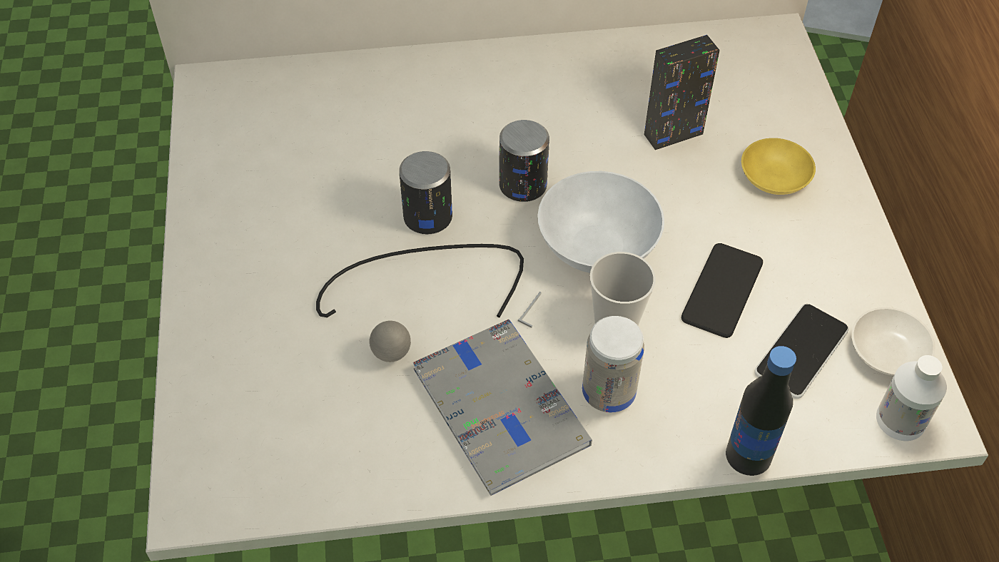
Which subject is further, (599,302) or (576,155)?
(576,155)

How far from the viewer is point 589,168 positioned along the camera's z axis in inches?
72.78

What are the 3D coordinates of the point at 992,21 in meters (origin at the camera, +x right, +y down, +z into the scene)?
(0.725, -0.382, 1.732)

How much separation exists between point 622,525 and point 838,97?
139.4cm

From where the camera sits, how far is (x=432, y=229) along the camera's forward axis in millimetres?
1753

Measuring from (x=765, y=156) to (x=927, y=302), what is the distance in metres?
0.44

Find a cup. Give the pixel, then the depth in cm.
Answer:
(621, 286), 165.9 cm

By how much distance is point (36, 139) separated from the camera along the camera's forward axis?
3.02 m

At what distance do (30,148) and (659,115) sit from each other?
186.5cm

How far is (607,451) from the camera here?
154.3 cm

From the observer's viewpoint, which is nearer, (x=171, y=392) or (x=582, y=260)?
(x=171, y=392)

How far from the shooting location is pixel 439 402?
1.57 metres

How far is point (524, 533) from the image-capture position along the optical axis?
2.36m

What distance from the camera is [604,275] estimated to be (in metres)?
1.64

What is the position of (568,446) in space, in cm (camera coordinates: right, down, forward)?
(8.9, 21.5, 152.8)

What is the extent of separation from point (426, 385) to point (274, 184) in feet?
1.47

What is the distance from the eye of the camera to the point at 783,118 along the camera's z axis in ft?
6.29

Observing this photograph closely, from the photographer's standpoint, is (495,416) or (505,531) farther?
(505,531)
